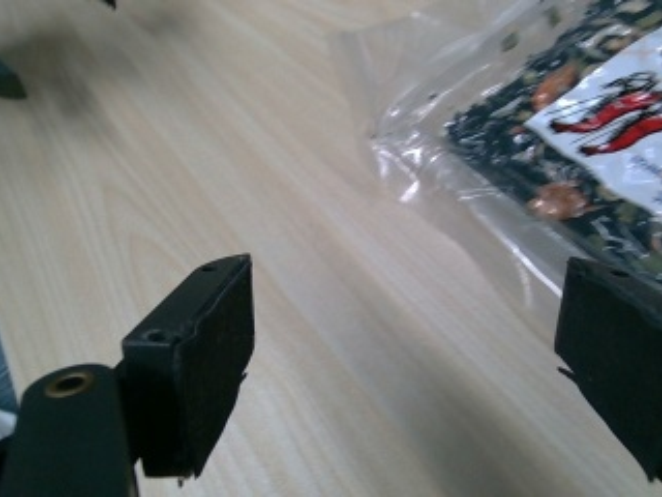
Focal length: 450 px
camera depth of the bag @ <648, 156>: 143 mm
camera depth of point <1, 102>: 310 mm
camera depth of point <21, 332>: 203 mm
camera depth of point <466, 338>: 145 mm
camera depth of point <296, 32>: 254 mm
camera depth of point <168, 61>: 277 mm
